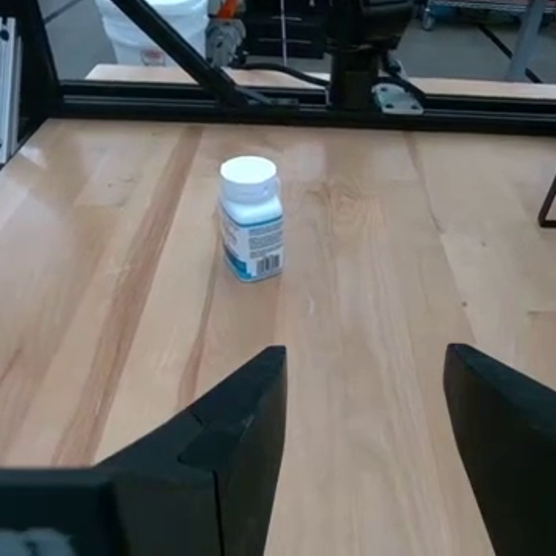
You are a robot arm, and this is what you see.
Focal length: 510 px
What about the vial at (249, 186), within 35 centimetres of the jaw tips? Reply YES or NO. YES
